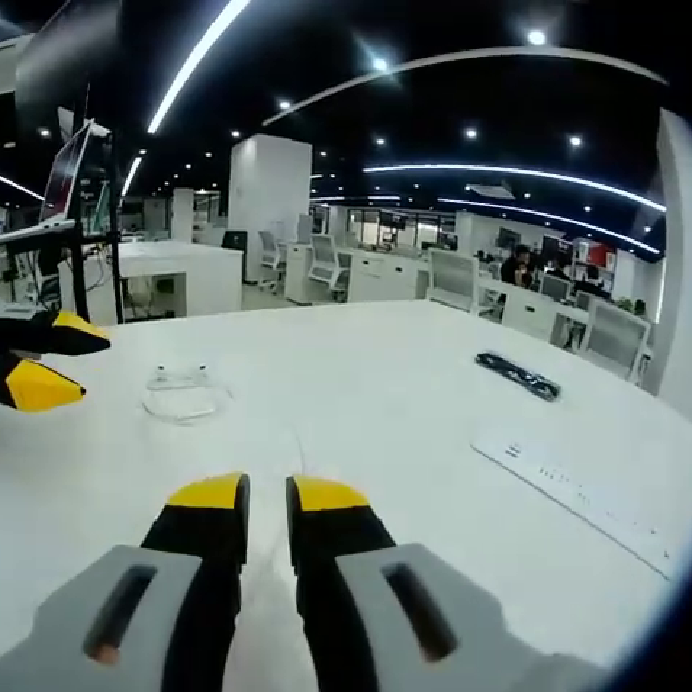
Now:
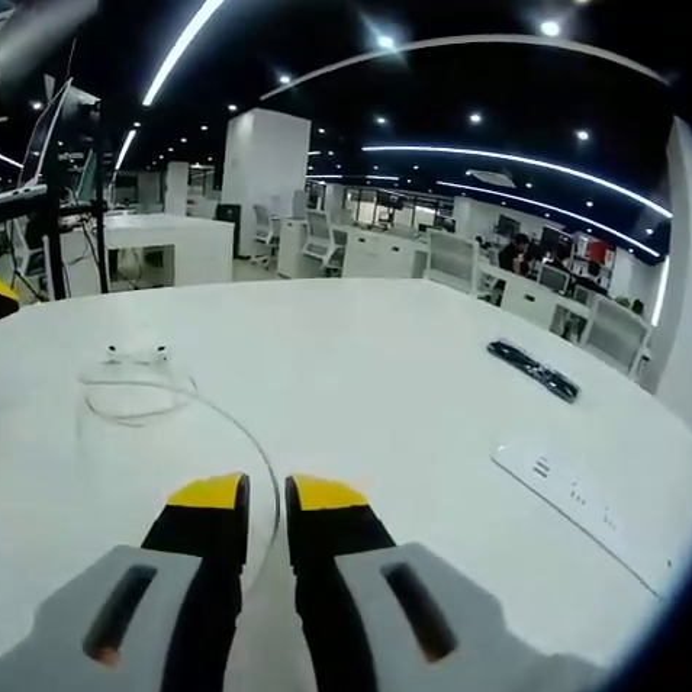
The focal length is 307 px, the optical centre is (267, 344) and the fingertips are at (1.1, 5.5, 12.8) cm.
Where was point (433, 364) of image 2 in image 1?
[425, 375]
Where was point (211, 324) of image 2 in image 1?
[238, 347]
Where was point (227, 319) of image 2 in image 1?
[251, 344]
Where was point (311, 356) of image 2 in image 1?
[323, 371]
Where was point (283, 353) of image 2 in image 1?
[301, 369]
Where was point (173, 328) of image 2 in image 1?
[206, 351]
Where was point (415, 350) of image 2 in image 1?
[410, 364]
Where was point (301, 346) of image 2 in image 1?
[314, 363]
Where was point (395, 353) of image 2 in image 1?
[393, 367]
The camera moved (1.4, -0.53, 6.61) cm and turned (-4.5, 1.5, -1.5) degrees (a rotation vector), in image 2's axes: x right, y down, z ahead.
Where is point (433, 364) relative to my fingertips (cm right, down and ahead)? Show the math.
Same point in image 1: (425, 375)
Lens distortion: large, but it mostly cancels out here
Without the rotation = (425, 375) rotated by (4.5, -1.5, 1.5) degrees = (414, 354)
Parallax in x = 414 − 433 = -19 px
Pixels from centre = 414 − 267 = 147 px
Depth = (focal length × move right − pixels from centre × move ahead) / parallax = (307 × 1.4 − 147 × 6.61) / (-19) = (429.8 − 971.67) / (-19) = -541.87 / (-19) = 28.5 cm
Right of the camera ≈ 17.3 cm
Down from the camera ≈ 2.1 cm
Offset = (right, down, depth) − fingertips = (17.3, 2.1, 28.5) − (1.1, 5.5, 12.8) = (16.2, -3.4, 15.7) cm
Between the fingers? no
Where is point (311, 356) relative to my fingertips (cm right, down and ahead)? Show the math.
Same point in image 1: (323, 371)
Lens distortion: small
Without the rotation = (323, 371) rotated by (4.5, -1.5, 1.5) degrees = (314, 348)
Parallax in y = 348 − 356 = -8 px, too small to triangulate
Depth ≈ 28.4 cm
Right of the camera = (x − centre x) × depth / focal length = (311 − 267) × 28.4 / 307 = 4.1 cm
Down from the camera = (y − centre y) × depth / focal length = (356 − 344) × 28.4 / 307 = 1.1 cm
Offset = (right, down, depth) − fingertips = (4.1, 1.1, 28.4) − (1.1, 5.5, 12.8) = (3.0, -4.4, 15.6) cm
Between the fingers? no
